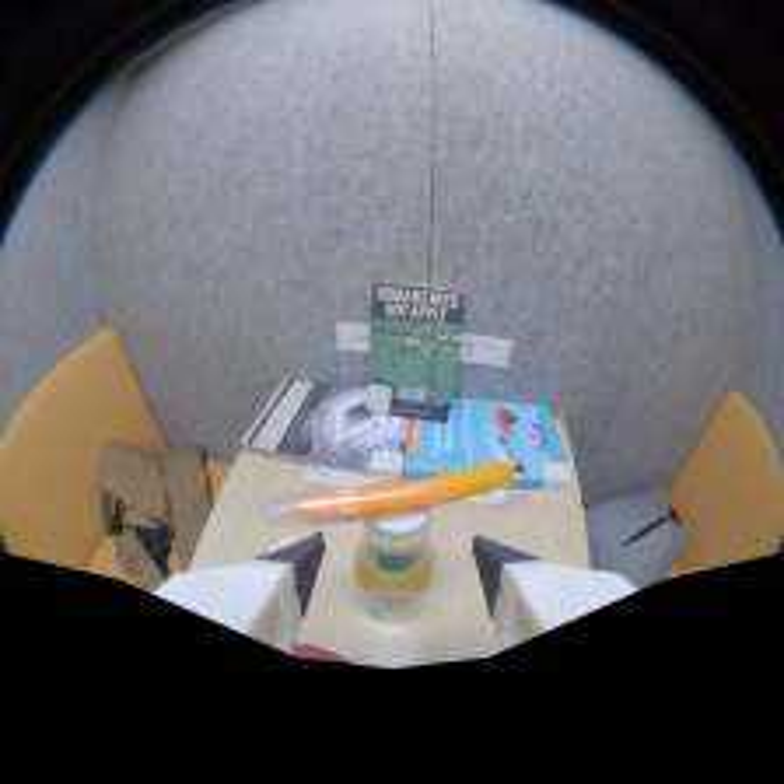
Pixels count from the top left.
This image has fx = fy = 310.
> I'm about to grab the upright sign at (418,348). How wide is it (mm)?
137 millimetres
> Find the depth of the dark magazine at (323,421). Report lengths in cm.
49.6 centimetres
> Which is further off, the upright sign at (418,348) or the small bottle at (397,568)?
the upright sign
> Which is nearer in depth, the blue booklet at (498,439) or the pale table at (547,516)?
the pale table
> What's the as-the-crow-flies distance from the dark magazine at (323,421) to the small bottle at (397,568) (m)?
0.345 metres
